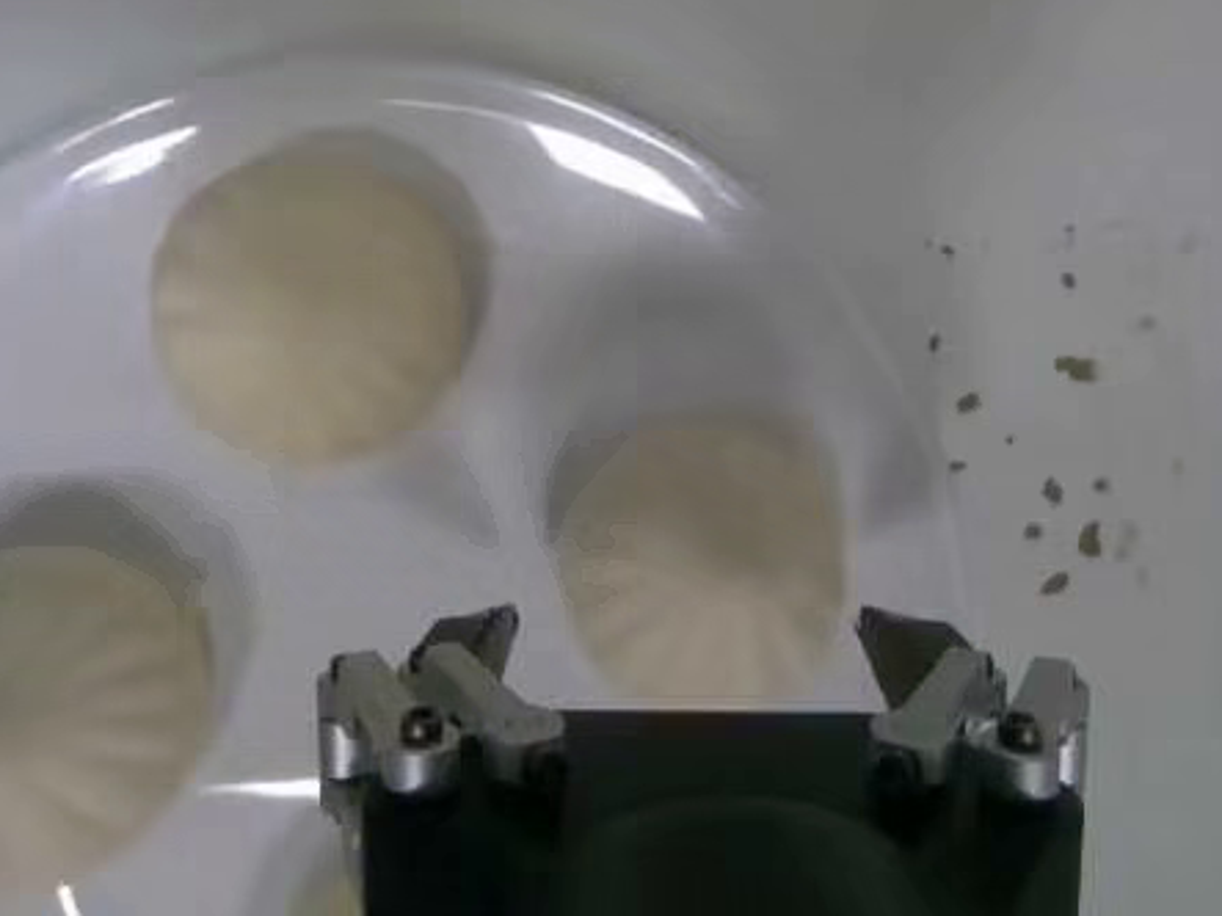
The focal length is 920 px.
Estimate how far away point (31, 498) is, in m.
0.243
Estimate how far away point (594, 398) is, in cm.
27.1
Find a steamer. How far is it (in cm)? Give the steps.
Position in the image: (702, 550)
Edges: (553, 553), (845, 553)
Span in the image = 845 − 553 = 292 px
Physical span ≈ 8.7 cm
Depth = focal length × physical span ÷ span in the image = 920 × 8.7 ÷ 292 = 27.4 cm
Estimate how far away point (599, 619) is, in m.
0.266
